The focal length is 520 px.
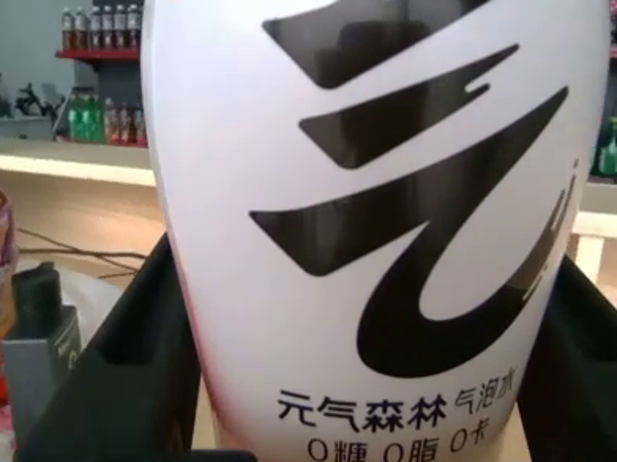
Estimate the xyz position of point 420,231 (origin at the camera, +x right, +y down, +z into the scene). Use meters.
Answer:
(0.013, 0.000, 0.061)

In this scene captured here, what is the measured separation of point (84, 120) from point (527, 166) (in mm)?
2301

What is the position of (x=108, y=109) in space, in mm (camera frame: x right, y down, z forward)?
(-811, -494, 2147)

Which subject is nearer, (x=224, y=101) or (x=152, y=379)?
(x=224, y=101)

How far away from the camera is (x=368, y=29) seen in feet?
0.170

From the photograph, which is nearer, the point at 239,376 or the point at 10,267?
the point at 239,376

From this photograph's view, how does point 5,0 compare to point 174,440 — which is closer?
point 174,440

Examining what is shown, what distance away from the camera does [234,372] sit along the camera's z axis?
0.079 meters

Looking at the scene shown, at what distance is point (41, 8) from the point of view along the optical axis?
3077 millimetres

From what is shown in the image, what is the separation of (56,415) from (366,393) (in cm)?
4.2

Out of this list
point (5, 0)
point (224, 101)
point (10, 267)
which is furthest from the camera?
point (5, 0)

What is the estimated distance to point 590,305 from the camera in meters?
0.092

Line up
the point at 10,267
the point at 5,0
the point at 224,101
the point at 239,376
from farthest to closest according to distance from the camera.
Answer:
1. the point at 5,0
2. the point at 10,267
3. the point at 239,376
4. the point at 224,101

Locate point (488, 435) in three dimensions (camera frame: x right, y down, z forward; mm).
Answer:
(29, 33, 86)

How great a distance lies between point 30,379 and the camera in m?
0.375

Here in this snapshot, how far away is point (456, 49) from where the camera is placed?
0.053m

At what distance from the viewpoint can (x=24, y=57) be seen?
3.260m

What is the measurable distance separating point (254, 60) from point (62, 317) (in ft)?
1.304

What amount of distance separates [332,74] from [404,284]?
0.088ft

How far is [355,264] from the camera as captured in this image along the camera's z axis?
0.207 feet

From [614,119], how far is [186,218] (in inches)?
79.59

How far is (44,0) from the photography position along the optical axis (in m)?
3.053
